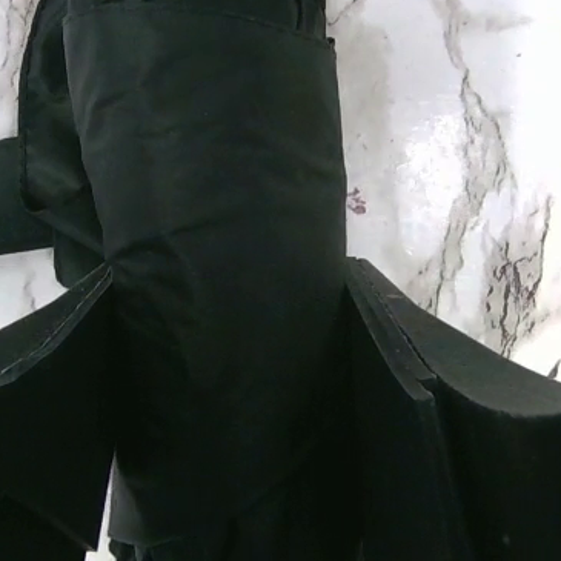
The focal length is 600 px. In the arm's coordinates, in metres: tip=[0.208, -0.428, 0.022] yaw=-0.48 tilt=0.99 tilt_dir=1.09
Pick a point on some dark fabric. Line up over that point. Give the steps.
Dark fabric: pixel (200, 60)
Where the gripper would land: (242, 275)
Offset right in the picture ≈ -0.005 m
Offset up in the picture ≈ 0.040 m
Picture right, in the arm's axes = (cos(yaw), sin(yaw)) = (cos(-0.48), sin(-0.48)) = (0.887, -0.462)
Picture up, in the arm's axes = (-sin(yaw), cos(yaw)) = (0.462, 0.887)
Move = offset right × picture right + offset up × picture up = -0.005 × (0.887, -0.462) + 0.040 × (0.462, 0.887) = (0.014, 0.038) m
Goal = tip + move = (0.208, -0.428) + (0.014, 0.038) = (0.222, -0.390) m
Distance to move = √(0.014² + 0.038²) = 0.040 m
Already lined up (within 0.02 m)? 0.040 ≥ 0.02, so no
